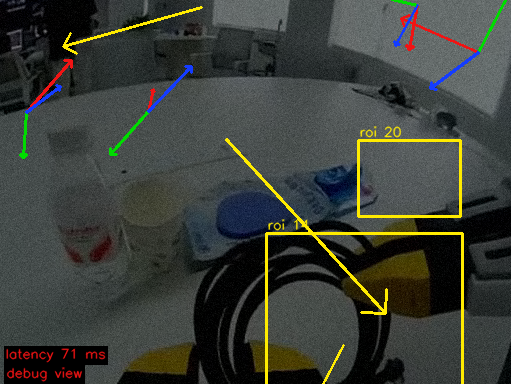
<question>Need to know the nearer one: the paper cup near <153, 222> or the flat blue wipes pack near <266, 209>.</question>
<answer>The paper cup</answer>
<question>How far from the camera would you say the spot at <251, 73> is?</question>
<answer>Approximately 114.2in</answer>
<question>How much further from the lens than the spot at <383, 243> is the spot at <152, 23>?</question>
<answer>Approximately 111.1in</answer>
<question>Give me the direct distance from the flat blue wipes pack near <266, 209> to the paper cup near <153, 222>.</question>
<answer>Approximately 7.0in</answer>
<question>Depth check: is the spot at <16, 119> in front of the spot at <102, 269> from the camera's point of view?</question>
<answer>No</answer>
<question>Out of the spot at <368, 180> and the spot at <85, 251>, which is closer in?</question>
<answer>The spot at <85, 251></answer>
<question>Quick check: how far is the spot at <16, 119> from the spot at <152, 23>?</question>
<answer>Approximately 123.0in</answer>
